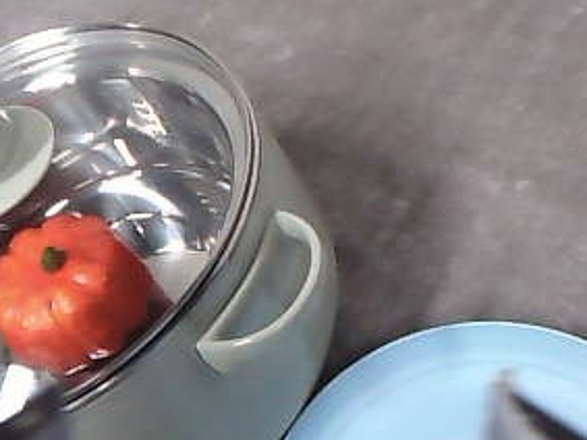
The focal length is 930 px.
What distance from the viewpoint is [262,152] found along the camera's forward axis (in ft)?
1.353

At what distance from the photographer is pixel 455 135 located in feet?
1.832

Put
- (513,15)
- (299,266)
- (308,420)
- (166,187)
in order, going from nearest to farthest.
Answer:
(299,266) → (308,420) → (166,187) → (513,15)

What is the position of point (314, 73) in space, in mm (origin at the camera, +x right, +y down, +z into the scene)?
(14, -99, 634)

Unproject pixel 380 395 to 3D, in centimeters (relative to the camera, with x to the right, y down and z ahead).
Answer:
(4.3, 8.6, 45.6)

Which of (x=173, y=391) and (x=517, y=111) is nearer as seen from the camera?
(x=173, y=391)

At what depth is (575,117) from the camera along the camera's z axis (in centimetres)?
53.7

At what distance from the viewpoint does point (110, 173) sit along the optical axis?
21.35 inches

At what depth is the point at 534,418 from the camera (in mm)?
120

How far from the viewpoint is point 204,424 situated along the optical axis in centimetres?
40.2

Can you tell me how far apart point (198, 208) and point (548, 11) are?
257mm

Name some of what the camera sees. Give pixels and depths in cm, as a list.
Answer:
- orange-red pumpkin (71,289): 44.9 cm

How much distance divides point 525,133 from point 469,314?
123 millimetres

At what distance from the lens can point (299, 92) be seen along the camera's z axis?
2.059 feet

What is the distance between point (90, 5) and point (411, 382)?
0.474 meters

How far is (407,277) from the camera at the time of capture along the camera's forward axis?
51.0 centimetres

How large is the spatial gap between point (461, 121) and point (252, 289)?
0.744 ft

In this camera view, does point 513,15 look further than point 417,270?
Yes
